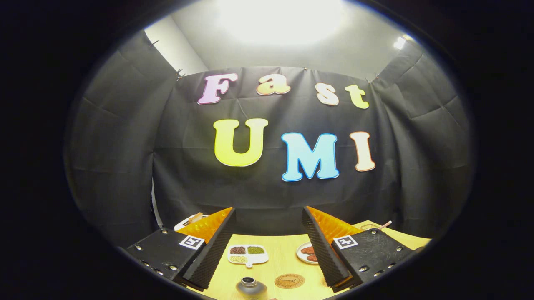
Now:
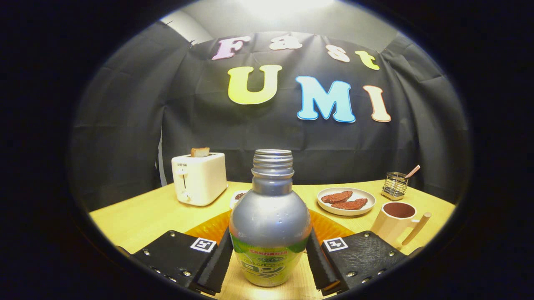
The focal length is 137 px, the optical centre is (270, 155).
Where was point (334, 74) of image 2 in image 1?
[321, 124]
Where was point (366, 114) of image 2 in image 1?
[350, 166]
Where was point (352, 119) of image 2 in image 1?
[335, 174]
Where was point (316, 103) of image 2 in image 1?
[301, 164]
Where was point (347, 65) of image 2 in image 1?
[336, 108]
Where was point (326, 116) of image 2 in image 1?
[310, 176]
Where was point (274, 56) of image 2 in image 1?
[261, 104]
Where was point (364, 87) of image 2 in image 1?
[351, 135]
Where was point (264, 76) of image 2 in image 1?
[250, 133]
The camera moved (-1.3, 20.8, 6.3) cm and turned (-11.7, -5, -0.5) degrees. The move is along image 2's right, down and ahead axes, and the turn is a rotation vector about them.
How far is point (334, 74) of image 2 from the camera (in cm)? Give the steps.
Same point in image 1: (321, 124)
Lens distortion: too large to triangulate
Depth ≈ 62.2 cm
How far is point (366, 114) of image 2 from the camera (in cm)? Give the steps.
Same point in image 1: (350, 166)
Lens distortion: too large to triangulate
Depth ≈ 62.4 cm
